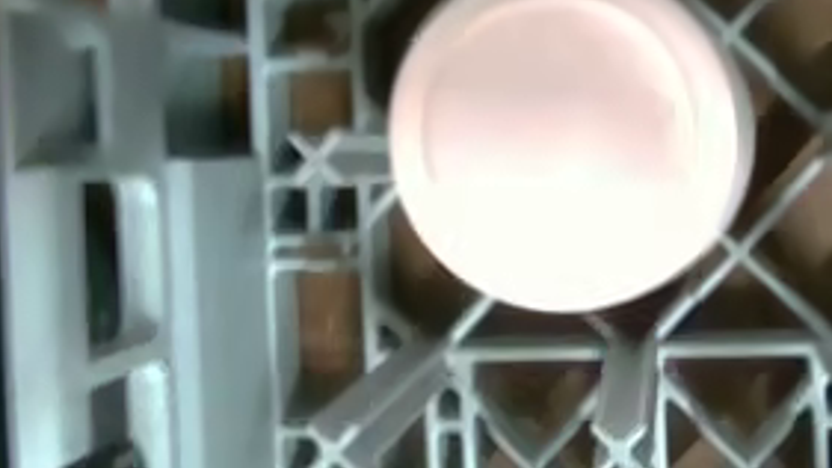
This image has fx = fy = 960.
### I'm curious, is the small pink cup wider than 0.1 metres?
No.

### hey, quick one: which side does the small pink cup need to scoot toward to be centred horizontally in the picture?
Left.

